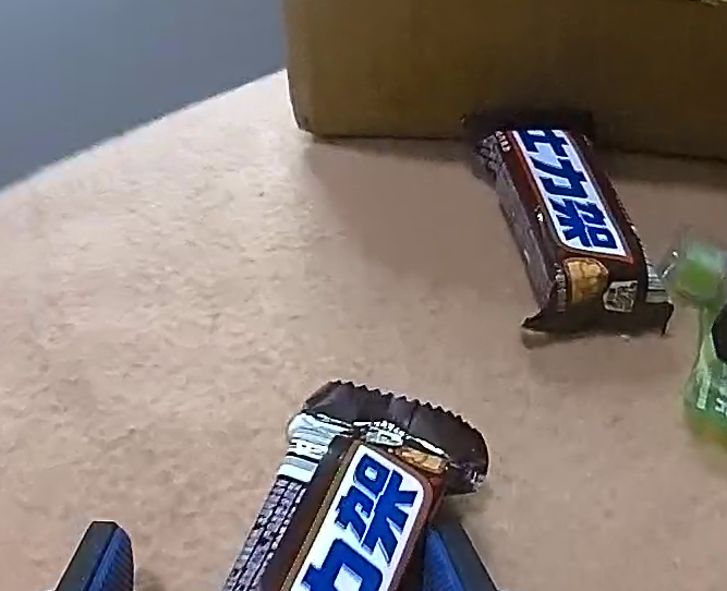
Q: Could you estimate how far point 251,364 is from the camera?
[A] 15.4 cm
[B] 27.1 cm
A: A
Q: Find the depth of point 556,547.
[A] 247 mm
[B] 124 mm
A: B
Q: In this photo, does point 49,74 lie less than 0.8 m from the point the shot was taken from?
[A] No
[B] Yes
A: B
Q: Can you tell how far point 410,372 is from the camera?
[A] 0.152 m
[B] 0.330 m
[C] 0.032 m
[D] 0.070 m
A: A
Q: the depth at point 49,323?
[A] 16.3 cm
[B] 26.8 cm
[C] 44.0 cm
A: A
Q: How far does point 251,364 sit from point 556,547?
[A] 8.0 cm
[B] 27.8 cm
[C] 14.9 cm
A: A
